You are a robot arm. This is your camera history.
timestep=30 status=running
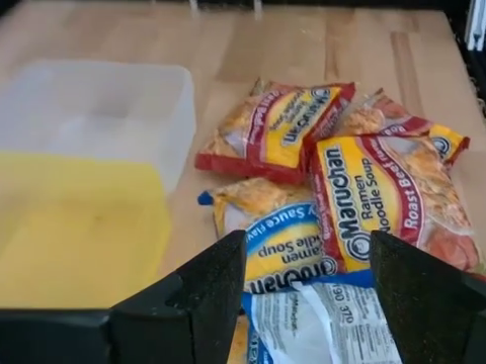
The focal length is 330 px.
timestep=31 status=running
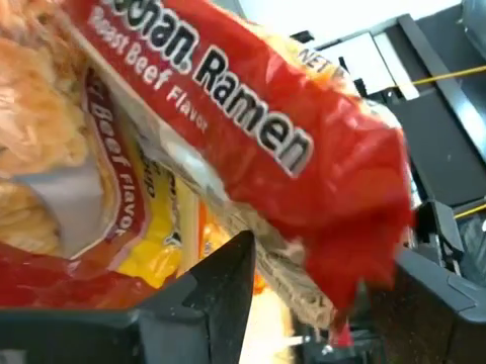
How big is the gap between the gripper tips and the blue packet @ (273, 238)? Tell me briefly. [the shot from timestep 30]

16.6 centimetres, roughly.

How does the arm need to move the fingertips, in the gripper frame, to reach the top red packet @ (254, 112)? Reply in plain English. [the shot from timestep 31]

Should be 1.5 centimetres to the left, 4.5 centimetres up and 1.6 centimetres back.

